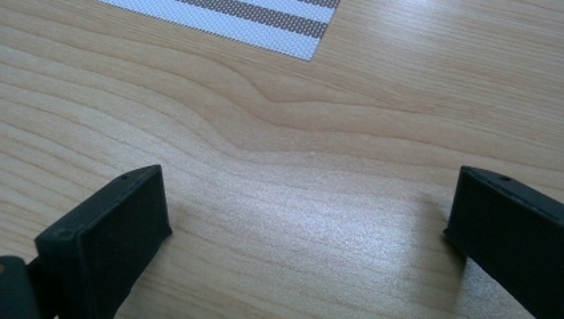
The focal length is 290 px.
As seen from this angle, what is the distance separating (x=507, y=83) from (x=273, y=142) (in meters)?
0.105

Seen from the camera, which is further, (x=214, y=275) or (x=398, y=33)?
(x=398, y=33)

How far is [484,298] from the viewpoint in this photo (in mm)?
89

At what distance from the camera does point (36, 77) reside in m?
0.126

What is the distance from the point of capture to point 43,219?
3.90 inches

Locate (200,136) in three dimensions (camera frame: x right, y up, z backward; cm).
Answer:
(-3.1, 0.9, -11.2)

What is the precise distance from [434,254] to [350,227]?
1.12 inches

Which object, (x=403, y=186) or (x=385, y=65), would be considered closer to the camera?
(x=403, y=186)

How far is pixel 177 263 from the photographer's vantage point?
0.093 metres

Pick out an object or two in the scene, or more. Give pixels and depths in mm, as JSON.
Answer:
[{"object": "placemat", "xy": [266, 23], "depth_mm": 139}]

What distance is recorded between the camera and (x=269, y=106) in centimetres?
11.8

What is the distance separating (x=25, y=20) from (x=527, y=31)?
0.798ft

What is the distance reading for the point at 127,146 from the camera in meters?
0.110

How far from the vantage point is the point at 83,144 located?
0.363ft

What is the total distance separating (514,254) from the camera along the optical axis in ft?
0.215

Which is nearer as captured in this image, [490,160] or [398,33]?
[490,160]

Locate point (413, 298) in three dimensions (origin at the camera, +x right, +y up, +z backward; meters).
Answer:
(0.041, -0.043, -0.089)

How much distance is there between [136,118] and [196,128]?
2.5cm
